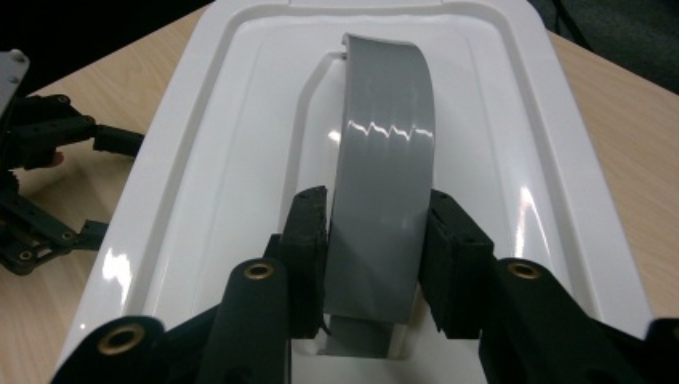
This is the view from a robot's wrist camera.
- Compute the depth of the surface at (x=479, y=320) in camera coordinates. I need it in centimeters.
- It's 7.3 cm away.
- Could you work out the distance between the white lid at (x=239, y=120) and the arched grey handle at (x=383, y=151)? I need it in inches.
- Around 3.6 in.
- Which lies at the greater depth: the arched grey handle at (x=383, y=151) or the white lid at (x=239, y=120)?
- That's the white lid.
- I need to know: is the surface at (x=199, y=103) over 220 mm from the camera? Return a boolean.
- false
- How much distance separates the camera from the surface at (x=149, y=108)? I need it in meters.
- It's roughly 0.328 m from the lens.
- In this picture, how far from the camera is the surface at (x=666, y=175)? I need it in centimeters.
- Its depth is about 27.0 cm.
